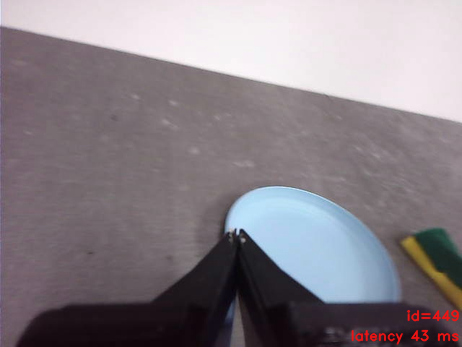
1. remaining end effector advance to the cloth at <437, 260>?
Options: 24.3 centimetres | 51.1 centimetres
24.3 centimetres
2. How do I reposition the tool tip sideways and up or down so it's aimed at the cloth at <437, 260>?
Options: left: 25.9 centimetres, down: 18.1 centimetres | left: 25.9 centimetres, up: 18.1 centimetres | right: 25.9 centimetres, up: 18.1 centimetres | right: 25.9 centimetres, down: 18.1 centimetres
right: 25.9 centimetres, down: 18.1 centimetres
